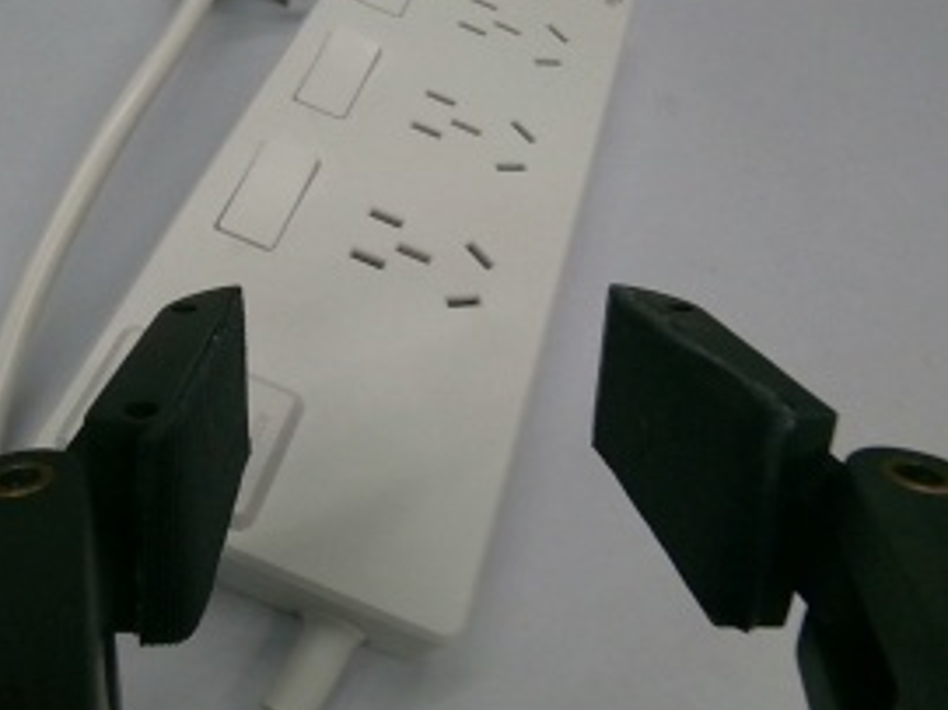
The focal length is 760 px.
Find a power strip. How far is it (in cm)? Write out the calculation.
Location: (383, 208)
Edge pixels: (223, 152), (535, 351)
Span in the image = sqrt((535 - 223)**2 + (351 - 152)**2) = 370 px
Actual span ~ 8.4 cm
Depth = focal length * actual span / span in the image = 760 * 8.4 / 370 = 17.3 cm
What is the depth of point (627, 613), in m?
0.168
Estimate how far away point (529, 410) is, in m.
0.187
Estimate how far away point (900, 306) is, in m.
0.230
